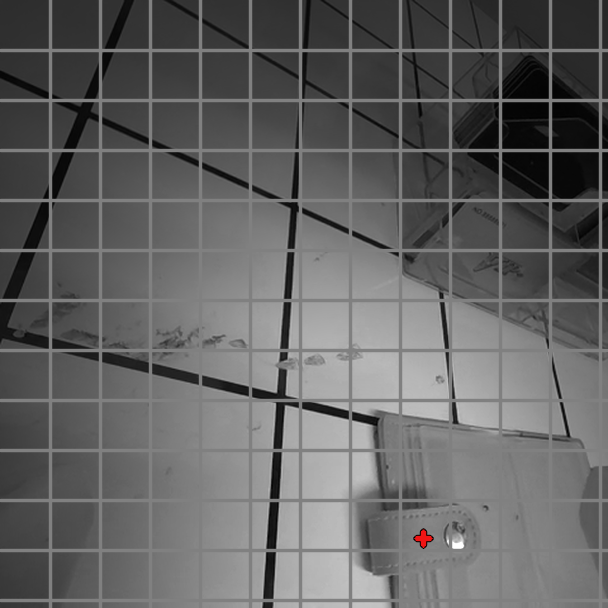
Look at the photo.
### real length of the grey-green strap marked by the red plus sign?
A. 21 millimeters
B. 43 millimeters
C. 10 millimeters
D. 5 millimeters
B

